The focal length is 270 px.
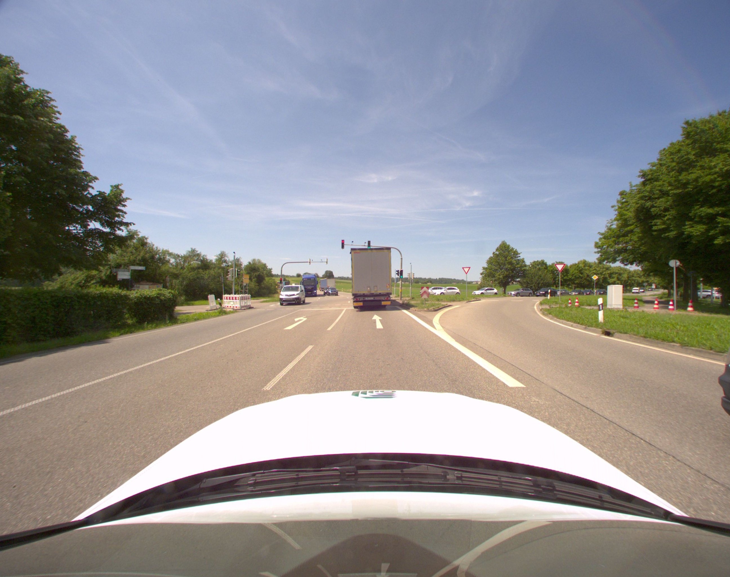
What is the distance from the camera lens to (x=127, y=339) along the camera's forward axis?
8945 mm

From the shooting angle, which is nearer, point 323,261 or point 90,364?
point 90,364

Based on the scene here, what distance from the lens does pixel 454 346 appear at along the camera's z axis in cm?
704

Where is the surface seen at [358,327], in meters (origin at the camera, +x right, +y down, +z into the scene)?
(-0.47, 1.57, 10.66)

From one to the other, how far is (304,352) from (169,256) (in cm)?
3079

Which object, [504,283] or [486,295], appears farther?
[504,283]

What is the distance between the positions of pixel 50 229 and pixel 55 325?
972 cm

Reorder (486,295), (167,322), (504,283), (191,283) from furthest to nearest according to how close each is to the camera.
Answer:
(504,283) > (486,295) > (191,283) > (167,322)

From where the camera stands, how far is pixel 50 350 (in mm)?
7565

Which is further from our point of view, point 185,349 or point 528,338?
point 528,338

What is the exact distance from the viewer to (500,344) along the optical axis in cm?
715

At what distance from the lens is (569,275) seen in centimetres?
7490

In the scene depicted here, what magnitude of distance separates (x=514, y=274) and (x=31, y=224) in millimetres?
60125

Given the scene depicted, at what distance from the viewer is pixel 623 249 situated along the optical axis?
27.3 m

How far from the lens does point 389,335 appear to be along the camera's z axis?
8725mm

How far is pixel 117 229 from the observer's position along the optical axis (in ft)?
57.4

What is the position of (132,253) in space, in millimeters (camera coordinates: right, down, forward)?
(-22216, -3116, 25499)

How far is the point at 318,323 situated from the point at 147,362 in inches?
265

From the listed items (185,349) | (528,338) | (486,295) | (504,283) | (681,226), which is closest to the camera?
(185,349)

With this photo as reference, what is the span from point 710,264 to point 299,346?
23667 mm

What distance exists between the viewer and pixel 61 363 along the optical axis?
5.90m

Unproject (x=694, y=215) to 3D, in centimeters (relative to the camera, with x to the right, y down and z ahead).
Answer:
(1603, -349, 1348)

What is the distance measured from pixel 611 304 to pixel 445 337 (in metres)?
16.7
